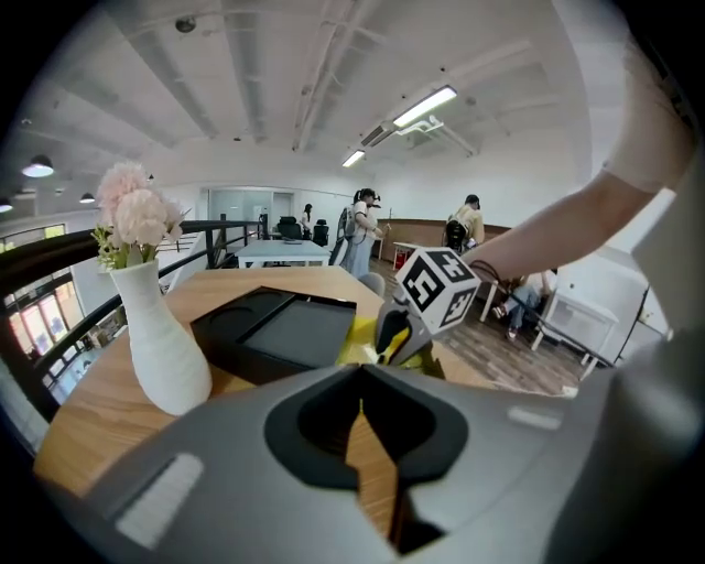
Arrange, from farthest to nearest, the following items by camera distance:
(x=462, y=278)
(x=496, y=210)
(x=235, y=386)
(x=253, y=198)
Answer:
(x=253, y=198) > (x=496, y=210) > (x=235, y=386) > (x=462, y=278)

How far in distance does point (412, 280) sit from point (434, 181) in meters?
4.27

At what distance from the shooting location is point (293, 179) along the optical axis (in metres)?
4.70

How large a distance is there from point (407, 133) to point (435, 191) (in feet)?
4.83

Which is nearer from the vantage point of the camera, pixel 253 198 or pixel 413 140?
pixel 413 140

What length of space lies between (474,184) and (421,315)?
3.72 meters

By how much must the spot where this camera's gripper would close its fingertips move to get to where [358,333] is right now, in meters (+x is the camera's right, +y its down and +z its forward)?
(-0.002, 0.064, 0.256)

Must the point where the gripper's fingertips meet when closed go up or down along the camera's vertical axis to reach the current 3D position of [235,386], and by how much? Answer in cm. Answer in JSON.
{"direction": "down", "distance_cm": 11.8}

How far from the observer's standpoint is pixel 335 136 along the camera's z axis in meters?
3.51

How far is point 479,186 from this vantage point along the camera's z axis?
242.6cm

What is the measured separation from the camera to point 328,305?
0.38 meters

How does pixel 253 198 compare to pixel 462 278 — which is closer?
pixel 462 278

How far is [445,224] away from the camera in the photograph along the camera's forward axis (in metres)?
3.27

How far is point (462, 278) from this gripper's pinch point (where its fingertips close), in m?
0.13

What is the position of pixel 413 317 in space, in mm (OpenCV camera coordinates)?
(86, 54, 236)

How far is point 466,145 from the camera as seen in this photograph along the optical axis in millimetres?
2152

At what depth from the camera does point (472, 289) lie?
0.527ft

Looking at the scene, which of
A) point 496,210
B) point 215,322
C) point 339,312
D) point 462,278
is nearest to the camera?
point 462,278

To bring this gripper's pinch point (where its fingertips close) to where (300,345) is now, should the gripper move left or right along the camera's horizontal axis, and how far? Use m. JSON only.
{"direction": "left", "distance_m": 0.095}

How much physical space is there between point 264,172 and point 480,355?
6.64 metres

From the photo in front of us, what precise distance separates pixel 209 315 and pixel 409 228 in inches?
182.95

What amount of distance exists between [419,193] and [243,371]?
4660 millimetres

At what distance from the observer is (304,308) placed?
0.35 meters

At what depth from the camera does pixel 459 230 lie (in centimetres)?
194.6

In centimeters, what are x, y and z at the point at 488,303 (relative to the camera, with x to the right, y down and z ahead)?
(188.1, 31.3, 197.9)

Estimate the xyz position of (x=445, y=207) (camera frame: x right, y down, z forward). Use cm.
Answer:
(195.9, -161.6, 319.5)

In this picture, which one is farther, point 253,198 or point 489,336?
point 253,198
